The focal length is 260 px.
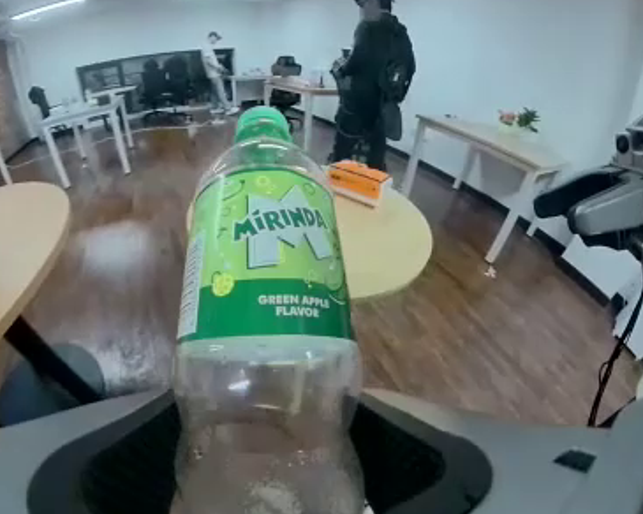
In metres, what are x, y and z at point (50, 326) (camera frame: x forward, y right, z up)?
(0.890, -1.335, -0.374)

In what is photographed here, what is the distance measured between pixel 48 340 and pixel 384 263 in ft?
4.92

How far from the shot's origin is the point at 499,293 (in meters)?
1.61

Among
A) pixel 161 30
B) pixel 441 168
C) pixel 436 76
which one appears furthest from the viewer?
pixel 161 30

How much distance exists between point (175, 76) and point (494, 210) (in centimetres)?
559.5

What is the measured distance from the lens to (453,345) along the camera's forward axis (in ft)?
4.15

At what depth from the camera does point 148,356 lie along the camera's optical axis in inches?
37.28

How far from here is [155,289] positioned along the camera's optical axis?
1.23m

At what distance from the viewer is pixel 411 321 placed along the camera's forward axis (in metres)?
1.35

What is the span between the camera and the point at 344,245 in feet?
1.81

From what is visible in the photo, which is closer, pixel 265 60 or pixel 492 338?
pixel 492 338

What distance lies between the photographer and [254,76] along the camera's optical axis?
14.625 ft

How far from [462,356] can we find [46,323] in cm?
209.8

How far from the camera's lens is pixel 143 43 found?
3.53m

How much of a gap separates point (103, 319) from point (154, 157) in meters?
2.43

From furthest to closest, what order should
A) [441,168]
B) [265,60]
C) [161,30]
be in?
[265,60] → [161,30] → [441,168]

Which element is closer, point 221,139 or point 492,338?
point 492,338

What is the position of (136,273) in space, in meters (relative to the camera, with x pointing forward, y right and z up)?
(1.285, -1.047, -0.103)

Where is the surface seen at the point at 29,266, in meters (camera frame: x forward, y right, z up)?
(0.323, -0.553, -0.023)

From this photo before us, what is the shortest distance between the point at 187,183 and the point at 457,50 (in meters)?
2.98

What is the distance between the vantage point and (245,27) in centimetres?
436.8

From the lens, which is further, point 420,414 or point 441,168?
point 441,168

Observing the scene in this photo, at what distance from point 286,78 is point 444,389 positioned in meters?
3.79
